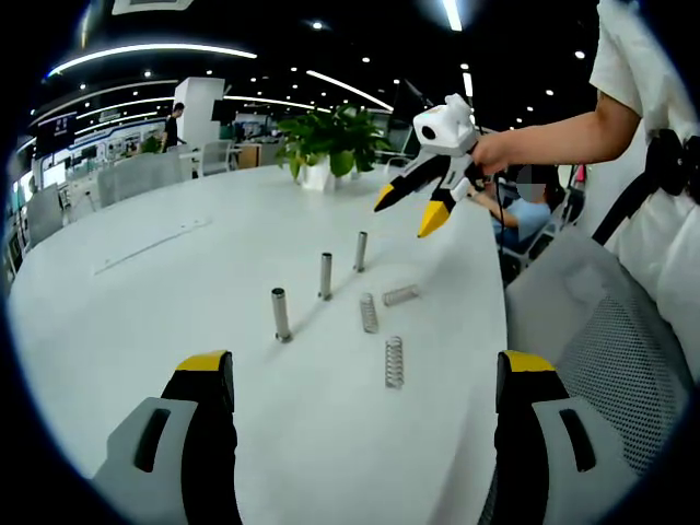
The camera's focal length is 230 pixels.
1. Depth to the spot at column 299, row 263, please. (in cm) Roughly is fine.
34 centimeters
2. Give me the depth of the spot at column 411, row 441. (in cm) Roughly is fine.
13 centimeters
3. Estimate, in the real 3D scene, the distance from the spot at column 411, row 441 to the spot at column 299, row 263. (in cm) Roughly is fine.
28 centimeters
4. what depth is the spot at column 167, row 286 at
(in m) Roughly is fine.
0.24 meters
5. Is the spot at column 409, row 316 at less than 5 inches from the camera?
no
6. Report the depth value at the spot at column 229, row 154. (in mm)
2602 millimeters
